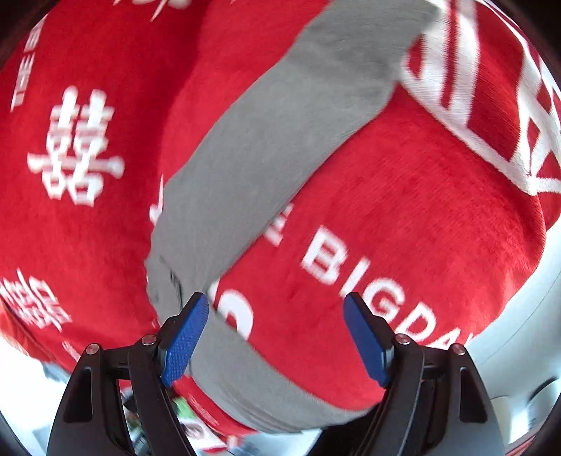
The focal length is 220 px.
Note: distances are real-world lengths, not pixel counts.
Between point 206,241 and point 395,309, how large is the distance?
22.8 centimetres

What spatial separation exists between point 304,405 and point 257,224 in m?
0.25

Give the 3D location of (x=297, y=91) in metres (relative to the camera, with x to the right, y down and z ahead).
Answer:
(0.020, -0.127, 0.153)

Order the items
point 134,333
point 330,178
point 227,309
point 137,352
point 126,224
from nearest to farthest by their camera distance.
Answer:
point 137,352, point 330,178, point 227,309, point 126,224, point 134,333

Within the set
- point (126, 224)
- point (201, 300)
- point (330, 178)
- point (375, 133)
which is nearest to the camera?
point (201, 300)

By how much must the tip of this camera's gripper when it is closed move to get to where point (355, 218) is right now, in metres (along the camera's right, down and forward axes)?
(0.060, -0.053, 0.027)

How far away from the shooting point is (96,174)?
262 millimetres

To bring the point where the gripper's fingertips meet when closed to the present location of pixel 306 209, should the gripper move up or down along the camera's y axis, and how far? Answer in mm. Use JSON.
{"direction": "up", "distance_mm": 62}

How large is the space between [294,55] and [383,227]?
0.17 meters

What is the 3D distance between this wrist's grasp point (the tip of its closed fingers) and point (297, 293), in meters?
0.08

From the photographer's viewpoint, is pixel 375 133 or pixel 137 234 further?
pixel 137 234

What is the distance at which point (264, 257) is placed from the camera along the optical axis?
0.715 ft

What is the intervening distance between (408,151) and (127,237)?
1.589ft

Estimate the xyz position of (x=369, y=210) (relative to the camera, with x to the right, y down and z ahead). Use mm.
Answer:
(70, -21, 148)

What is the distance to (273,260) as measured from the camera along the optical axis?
0.694 ft

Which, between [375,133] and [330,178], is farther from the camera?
[330,178]

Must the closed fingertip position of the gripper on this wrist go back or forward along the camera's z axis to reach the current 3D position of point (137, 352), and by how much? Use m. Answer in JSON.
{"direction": "back", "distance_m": 0.068}

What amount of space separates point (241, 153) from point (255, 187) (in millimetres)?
40

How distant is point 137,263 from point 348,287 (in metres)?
0.47

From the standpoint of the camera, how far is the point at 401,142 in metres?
0.12

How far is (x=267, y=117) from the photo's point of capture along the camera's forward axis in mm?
176

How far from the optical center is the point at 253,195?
0.678 feet

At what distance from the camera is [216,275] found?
0.894ft

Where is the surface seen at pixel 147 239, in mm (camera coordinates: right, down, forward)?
(-281, -2, 420)

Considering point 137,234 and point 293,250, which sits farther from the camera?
point 137,234

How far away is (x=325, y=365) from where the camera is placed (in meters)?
0.20

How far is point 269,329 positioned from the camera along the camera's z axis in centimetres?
23.5
